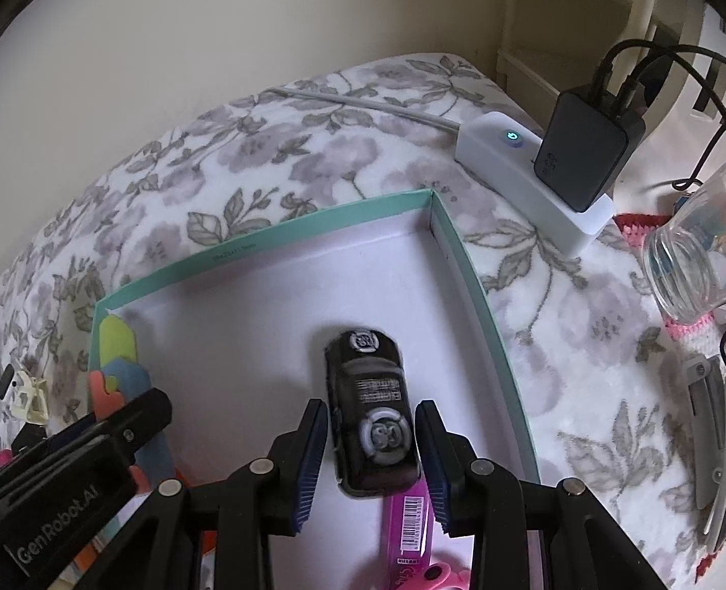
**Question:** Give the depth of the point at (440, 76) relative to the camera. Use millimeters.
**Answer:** 273mm

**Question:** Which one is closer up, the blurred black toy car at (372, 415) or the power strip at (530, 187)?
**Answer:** the blurred black toy car

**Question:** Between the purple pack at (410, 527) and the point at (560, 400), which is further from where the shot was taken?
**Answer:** the point at (560, 400)

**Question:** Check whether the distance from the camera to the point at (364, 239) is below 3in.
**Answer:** no

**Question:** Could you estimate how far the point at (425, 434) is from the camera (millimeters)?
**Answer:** 90mm

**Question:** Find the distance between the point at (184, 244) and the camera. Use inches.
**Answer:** 8.1in

